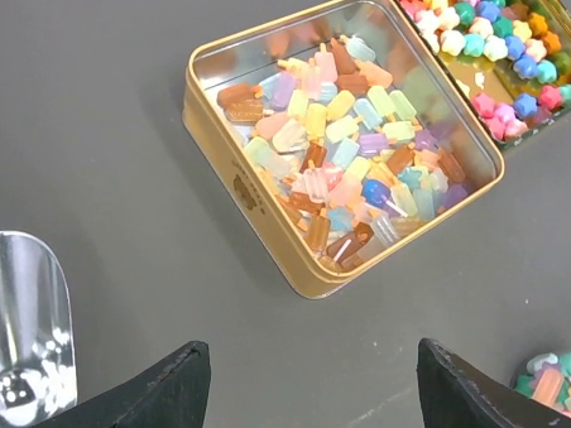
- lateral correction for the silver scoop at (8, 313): left
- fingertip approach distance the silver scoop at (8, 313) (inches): 2.9
